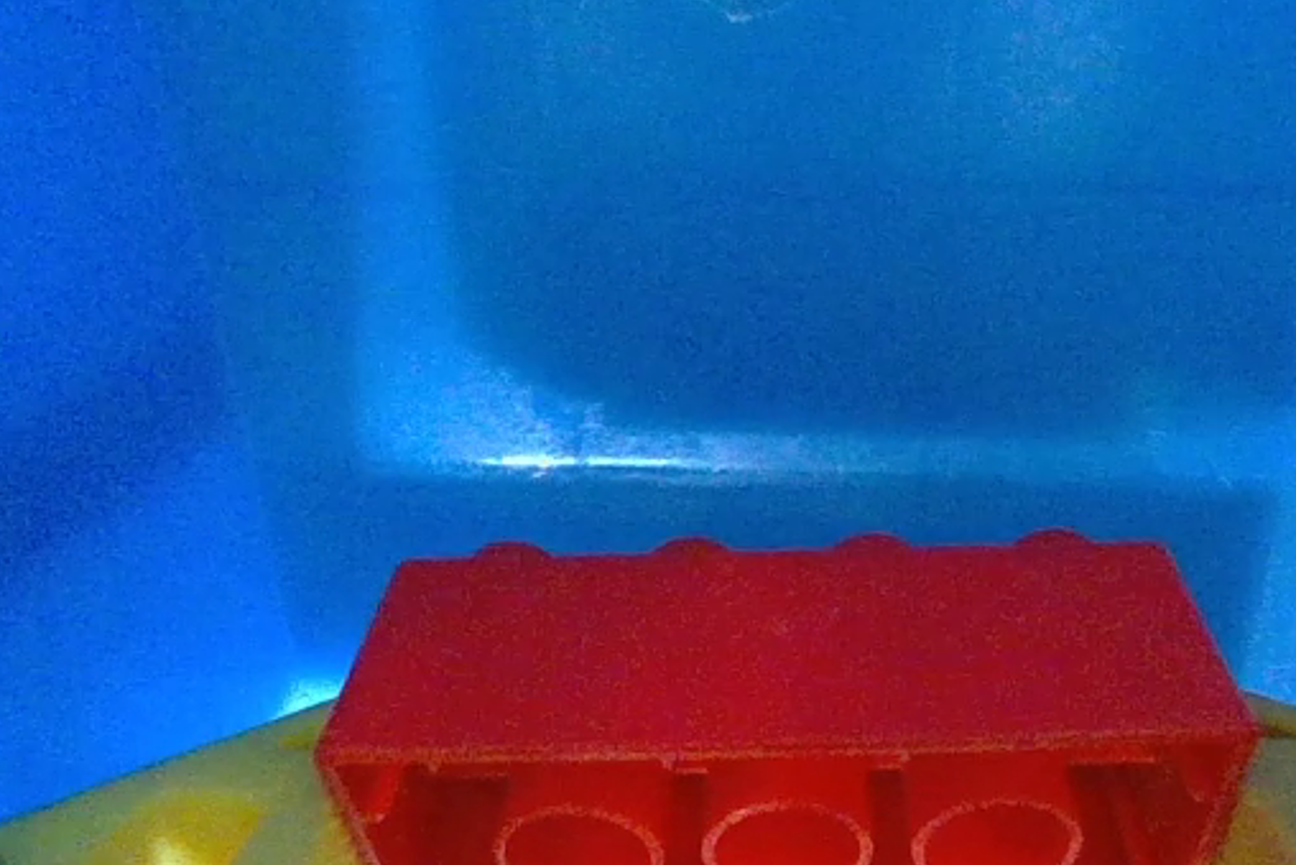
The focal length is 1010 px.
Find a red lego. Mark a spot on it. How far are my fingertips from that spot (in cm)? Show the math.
Where the fingertips would meet: pixel (792, 743), depth ≈ 9.3 cm
Red lego: pixel (866, 756), depth ≈ 6.6 cm
Ahead = object depth − fingertip depth = 6.6 − 9.3 = -2.7 cm
Right of the fingertips ≈ 0.4 cm
Down from the fingertips ≈ -0.9 cm
Total distance = √(ahead² + right² + down²) = √((-2.7)² + 0.4² + (-0.9)²) = 2.9 cm
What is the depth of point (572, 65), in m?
0.101
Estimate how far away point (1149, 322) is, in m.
0.108
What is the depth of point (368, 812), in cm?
7.2
